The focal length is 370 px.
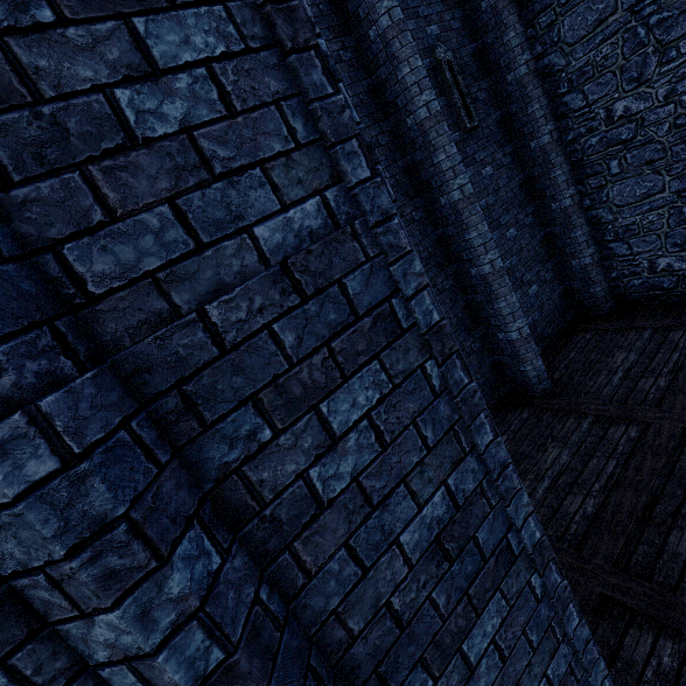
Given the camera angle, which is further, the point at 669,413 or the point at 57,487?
the point at 669,413

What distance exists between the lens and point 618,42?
22.7 ft

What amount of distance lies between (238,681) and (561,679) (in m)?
2.30

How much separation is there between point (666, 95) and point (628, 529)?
7484 mm

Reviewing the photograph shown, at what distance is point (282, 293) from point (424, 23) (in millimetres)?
8760

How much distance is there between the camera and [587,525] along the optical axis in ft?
17.1

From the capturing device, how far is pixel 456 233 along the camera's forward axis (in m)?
7.21

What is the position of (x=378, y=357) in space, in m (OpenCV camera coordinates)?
(0.16, 0.06, 1.68)

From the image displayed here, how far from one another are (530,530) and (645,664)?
10.4ft

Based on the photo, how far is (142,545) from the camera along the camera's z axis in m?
1.02

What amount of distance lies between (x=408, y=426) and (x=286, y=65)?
1621 mm

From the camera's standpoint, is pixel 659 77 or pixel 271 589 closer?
pixel 271 589

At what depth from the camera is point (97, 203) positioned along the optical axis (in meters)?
1.12

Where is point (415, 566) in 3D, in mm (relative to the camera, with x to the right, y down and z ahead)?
(336, 1038, 1779)

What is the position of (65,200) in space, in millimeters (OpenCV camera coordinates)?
(-832, -429, 1081)

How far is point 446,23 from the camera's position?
25.2ft

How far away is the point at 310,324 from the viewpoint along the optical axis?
4.92ft

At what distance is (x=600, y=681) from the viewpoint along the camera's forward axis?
2.62 meters

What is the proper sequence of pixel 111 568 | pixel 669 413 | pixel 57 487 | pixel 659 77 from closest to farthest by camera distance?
pixel 57 487
pixel 111 568
pixel 669 413
pixel 659 77

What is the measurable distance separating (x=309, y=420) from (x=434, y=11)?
951cm

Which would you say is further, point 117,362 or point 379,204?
point 379,204

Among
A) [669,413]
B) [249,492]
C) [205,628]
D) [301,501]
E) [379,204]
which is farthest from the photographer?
[669,413]

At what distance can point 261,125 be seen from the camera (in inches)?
55.4
